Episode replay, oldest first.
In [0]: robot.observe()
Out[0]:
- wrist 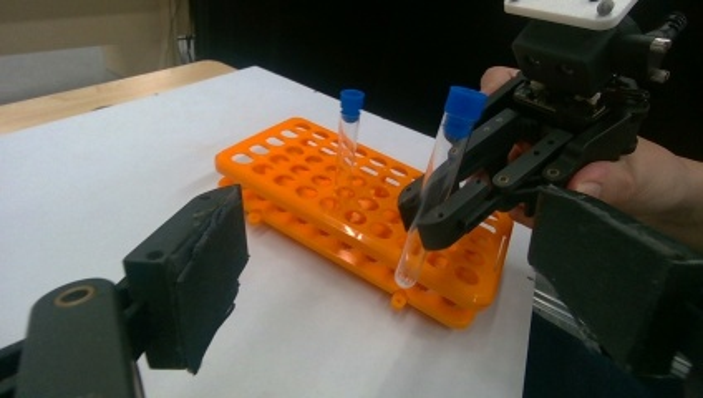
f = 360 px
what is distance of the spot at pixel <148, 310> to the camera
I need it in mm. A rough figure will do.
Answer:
around 65 millimeters
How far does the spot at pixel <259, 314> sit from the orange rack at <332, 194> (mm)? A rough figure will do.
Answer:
around 105 millimeters
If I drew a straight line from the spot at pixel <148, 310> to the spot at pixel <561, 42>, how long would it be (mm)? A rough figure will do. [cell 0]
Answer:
around 188 millimeters
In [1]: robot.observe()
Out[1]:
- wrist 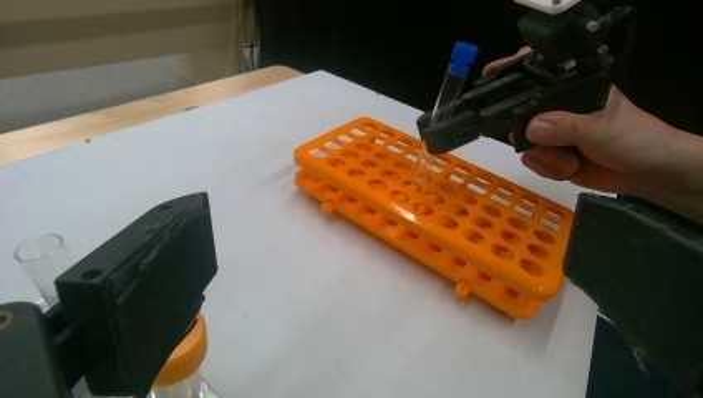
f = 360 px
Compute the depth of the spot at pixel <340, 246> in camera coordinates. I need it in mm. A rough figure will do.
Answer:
around 312 millimeters
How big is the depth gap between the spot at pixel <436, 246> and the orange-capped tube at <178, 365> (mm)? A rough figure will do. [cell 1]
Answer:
around 200 millimeters
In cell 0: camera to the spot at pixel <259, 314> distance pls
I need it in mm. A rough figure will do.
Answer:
around 246 millimeters
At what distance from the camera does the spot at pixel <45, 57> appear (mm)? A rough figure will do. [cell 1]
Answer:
around 1236 millimeters
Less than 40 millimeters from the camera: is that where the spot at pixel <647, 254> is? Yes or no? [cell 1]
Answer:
no
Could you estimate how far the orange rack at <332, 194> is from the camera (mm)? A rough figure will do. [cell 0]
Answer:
around 290 millimeters
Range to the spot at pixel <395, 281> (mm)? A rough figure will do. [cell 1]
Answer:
around 291 millimeters
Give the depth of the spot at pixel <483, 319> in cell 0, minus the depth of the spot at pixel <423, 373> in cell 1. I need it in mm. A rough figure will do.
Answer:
47 millimeters
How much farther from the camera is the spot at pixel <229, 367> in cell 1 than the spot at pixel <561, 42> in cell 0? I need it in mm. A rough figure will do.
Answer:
56 millimeters
